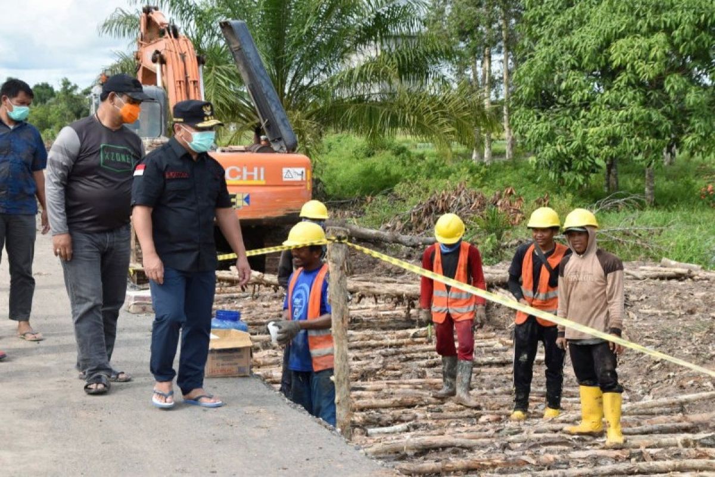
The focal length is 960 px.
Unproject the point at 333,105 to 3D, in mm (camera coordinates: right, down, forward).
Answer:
(-550, -3023, 21844)

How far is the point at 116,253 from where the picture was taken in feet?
22.0

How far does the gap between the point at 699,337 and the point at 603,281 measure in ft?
11.3

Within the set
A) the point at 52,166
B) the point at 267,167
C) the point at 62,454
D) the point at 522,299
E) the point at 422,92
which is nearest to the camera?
the point at 62,454

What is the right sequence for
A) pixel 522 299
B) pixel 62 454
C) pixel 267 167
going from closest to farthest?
1. pixel 62 454
2. pixel 522 299
3. pixel 267 167

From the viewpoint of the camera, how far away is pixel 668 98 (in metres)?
19.6

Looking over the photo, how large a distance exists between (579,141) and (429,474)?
14682 millimetres

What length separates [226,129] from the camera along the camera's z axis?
2259 centimetres

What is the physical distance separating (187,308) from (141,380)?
0.99m

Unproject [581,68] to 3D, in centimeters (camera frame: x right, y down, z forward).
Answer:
(476, -359, 2031)

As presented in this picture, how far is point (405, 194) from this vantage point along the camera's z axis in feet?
72.7

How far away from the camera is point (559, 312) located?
22.7ft

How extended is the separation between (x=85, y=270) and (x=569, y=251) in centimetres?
371

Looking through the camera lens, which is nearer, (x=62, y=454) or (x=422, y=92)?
(x=62, y=454)

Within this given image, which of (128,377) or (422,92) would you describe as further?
(422,92)

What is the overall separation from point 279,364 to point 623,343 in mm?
3415

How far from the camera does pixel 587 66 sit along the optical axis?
1977 cm

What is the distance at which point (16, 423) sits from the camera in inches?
231

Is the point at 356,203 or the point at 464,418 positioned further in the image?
the point at 356,203

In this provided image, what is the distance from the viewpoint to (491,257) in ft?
47.6

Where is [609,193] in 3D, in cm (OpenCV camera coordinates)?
(584, -104, 2219)

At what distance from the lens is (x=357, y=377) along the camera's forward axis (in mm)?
8508

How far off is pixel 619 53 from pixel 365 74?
5600mm
